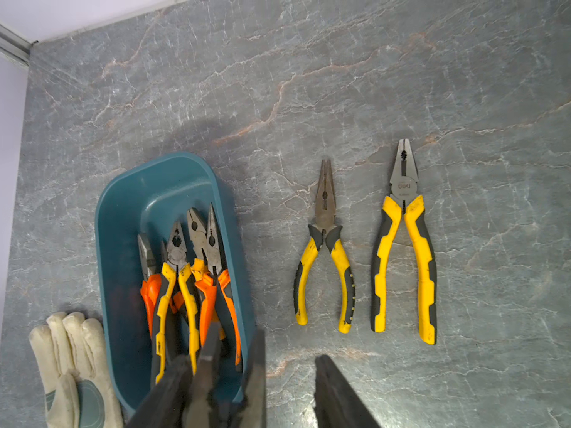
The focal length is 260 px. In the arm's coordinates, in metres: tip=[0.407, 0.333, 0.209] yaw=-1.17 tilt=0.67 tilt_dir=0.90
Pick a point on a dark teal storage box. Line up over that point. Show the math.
Dark teal storage box: pixel (134, 192)
Spot straight below the gripper: (251, 373)
Offset right in the picture ≈ -0.212 m
Offset up in the picture ≈ 0.113 m
Picture right, in the arm's axes = (cos(yaw), sin(yaw)) = (cos(-1.17), sin(-1.17)) = (0.390, -0.921)
Picture up, in the arm's axes = (-sin(yaw), cos(yaw)) = (0.921, 0.390)
Move = offset right · picture right + offset up · picture up = -0.212 · (0.390, -0.921) + 0.113 · (0.921, 0.390) = (0.021, 0.239) m
Goal = tip + move = (0.407, 0.333) + (0.021, 0.239) = (0.428, 0.572) m
Distance to move = √(0.021² + 0.239²) = 0.240 m
Lined up already (within 0.02 m)? 0.240 ≥ 0.02, so no
